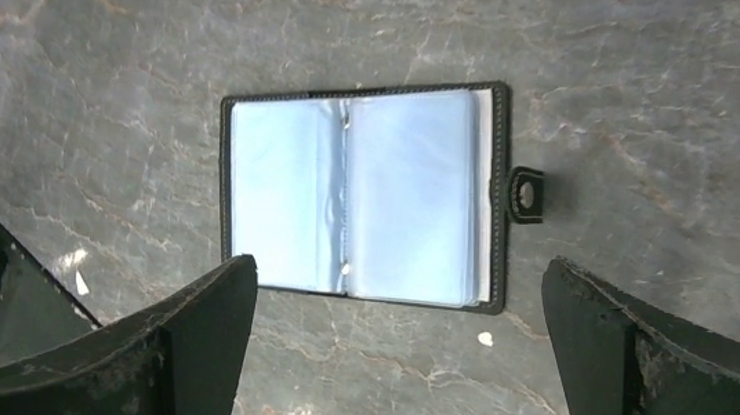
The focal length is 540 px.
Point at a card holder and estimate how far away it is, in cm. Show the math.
Location: (362, 195)
Opposite edges: (375, 88), (380, 299)
Size in pixels = √((380 − 375)² + (299 − 88)²) = 211 px
True size ≈ 10.2 cm
Depth = focal length × true size ÷ size in pixels = 540 × 10.2 ÷ 211 = 26.1 cm
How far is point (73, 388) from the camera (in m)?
0.068
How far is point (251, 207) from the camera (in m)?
0.287
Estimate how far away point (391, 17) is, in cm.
26.1
